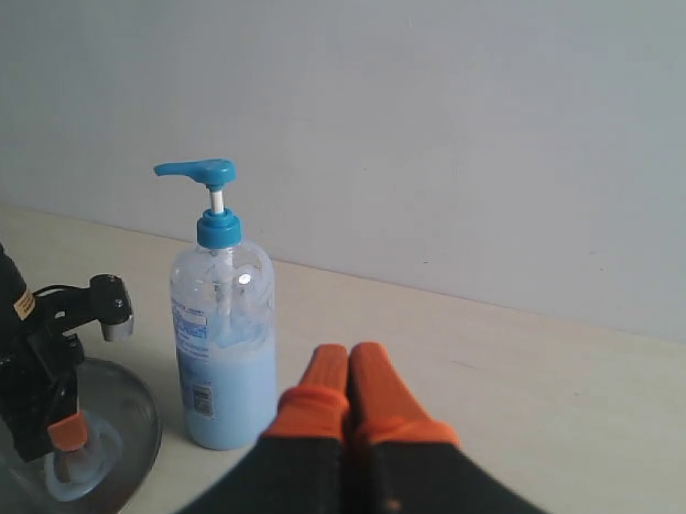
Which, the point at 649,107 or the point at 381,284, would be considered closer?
the point at 649,107

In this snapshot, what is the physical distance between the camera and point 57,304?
0.390m

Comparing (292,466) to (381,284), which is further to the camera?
(381,284)

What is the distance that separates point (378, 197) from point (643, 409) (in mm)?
388

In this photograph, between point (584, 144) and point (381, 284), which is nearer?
point (584, 144)

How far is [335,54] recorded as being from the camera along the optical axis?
25.79 inches

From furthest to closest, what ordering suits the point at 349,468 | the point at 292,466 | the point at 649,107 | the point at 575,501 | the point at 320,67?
1. the point at 320,67
2. the point at 649,107
3. the point at 575,501
4. the point at 349,468
5. the point at 292,466

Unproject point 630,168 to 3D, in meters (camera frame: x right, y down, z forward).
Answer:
(0.321, -0.099, 0.609)

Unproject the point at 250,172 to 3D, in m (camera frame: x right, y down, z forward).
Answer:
(-0.133, -0.122, 0.777)

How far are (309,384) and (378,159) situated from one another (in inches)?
24.63

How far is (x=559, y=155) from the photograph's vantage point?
0.626 metres

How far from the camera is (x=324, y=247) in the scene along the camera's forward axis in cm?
79.6

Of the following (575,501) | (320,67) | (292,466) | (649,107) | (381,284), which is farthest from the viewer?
(381,284)

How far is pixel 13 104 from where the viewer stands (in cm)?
86.3

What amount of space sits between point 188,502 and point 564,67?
55.9 cm

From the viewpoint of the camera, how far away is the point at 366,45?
0.638 meters

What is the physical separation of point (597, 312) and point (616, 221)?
0.128 m

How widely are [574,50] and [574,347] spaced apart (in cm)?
34.5

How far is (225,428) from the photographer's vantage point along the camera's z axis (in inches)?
19.40

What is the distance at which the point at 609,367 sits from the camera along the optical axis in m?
0.642

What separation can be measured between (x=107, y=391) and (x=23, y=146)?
0.552 meters

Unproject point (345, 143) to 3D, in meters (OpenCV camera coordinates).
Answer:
(0.003, -0.149, 0.707)

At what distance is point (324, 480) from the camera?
0.070 metres
